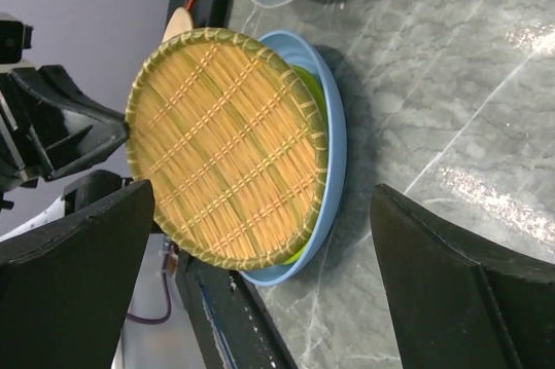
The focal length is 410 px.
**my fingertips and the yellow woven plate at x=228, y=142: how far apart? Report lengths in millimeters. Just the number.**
156

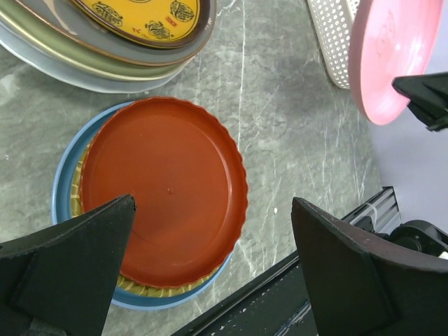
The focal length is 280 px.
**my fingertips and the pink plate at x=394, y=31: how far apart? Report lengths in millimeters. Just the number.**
341

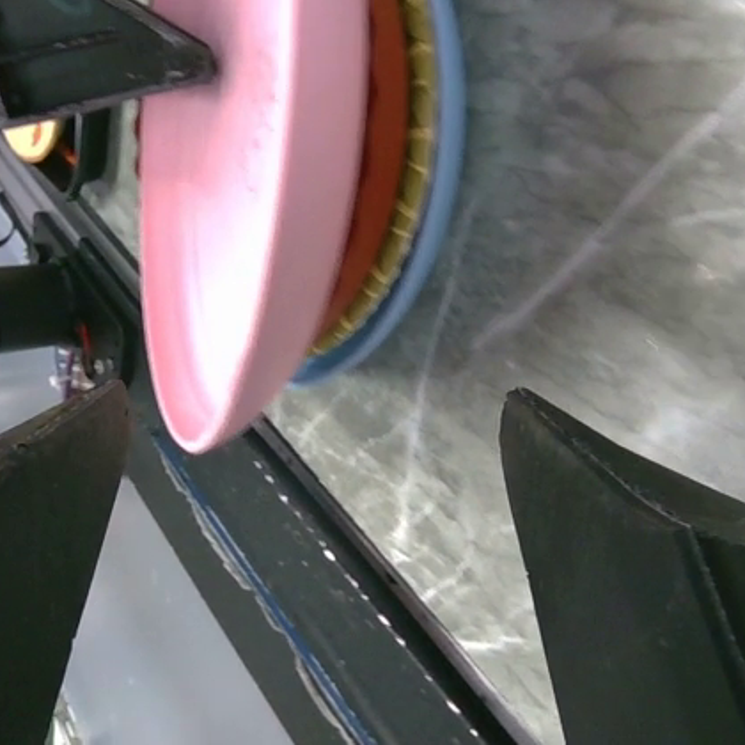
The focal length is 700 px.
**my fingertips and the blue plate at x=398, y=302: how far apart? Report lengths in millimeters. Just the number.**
77

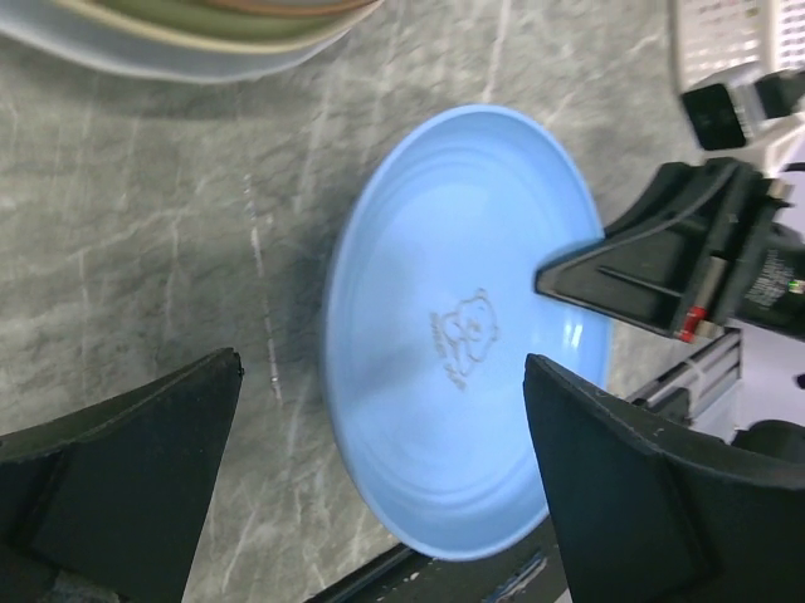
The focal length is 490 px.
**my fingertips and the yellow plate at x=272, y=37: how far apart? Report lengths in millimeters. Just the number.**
103

